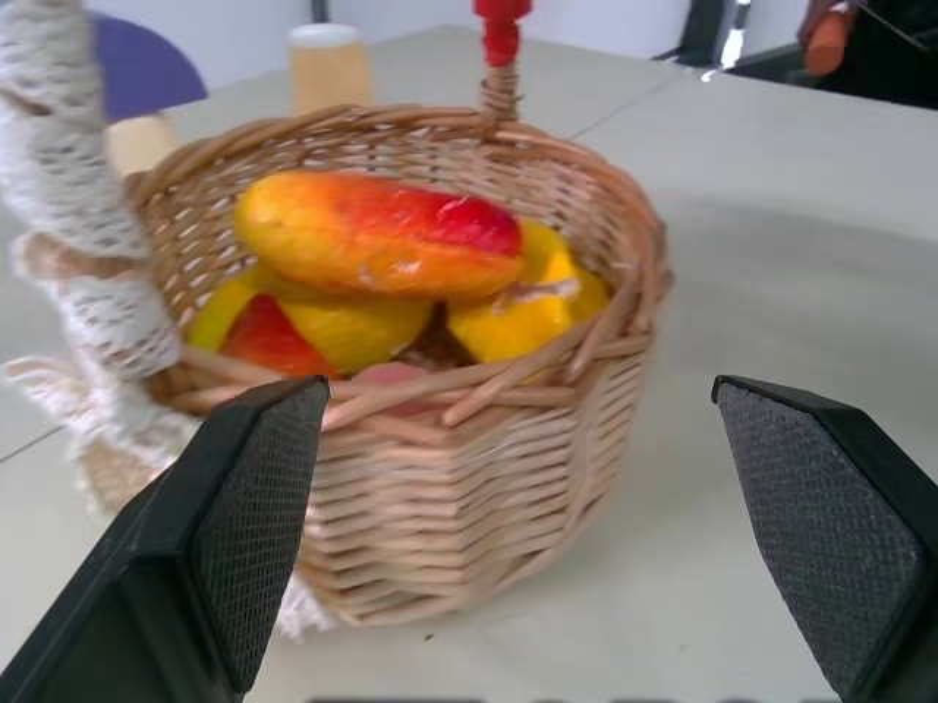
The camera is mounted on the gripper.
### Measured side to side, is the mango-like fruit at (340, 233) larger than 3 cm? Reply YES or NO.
YES.

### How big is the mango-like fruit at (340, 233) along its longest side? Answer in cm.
11.0 cm.

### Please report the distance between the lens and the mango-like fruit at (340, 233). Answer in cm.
21.2 cm.

